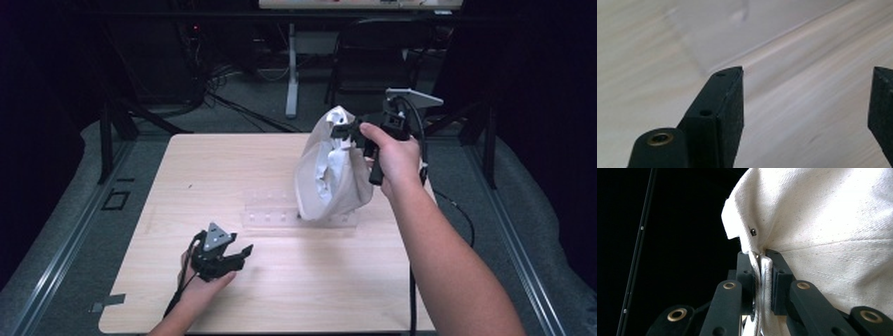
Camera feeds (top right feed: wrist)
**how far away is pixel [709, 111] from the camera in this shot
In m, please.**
Looks like 0.079m.

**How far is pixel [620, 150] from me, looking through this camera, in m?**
About 0.163m from the camera.

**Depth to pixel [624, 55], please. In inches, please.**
It's 7.9in away.

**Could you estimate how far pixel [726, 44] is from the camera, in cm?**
Its depth is about 17.2cm.

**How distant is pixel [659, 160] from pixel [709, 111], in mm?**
roughly 19mm

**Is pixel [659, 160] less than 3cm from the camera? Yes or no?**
No

